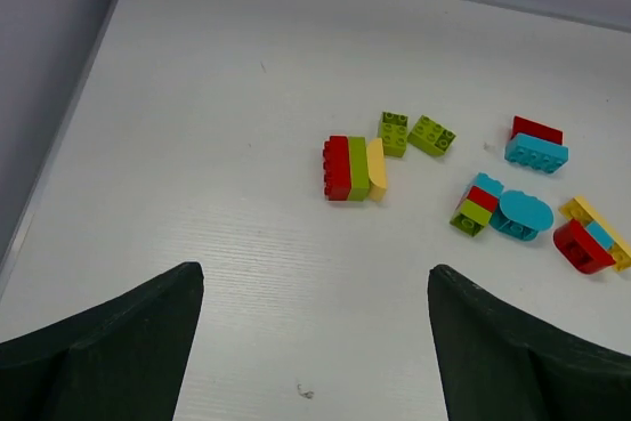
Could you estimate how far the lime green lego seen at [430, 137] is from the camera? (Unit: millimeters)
That's 509 millimeters.

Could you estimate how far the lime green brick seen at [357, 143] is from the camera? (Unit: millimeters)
That's 480 millimeters.

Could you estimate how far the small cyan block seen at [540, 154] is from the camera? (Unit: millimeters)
That's 514 millimeters.

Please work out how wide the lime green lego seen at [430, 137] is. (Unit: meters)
About 0.044 meters.

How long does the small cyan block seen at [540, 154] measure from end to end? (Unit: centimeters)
Roughly 6.9 centimeters at its longest.

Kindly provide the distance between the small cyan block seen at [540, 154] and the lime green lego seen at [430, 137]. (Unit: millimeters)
Just about 130 millimeters.

